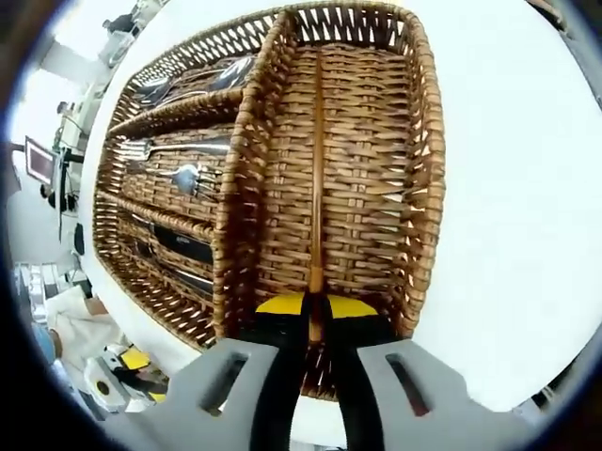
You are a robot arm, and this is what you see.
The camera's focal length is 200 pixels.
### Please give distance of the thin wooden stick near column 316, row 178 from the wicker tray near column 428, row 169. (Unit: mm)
65 mm

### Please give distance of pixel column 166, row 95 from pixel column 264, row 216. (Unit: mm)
199 mm

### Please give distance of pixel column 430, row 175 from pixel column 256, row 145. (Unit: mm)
89 mm

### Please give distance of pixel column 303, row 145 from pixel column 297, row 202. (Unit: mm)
37 mm

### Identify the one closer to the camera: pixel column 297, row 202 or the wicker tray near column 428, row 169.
the wicker tray near column 428, row 169

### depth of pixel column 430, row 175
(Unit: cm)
6.8 cm

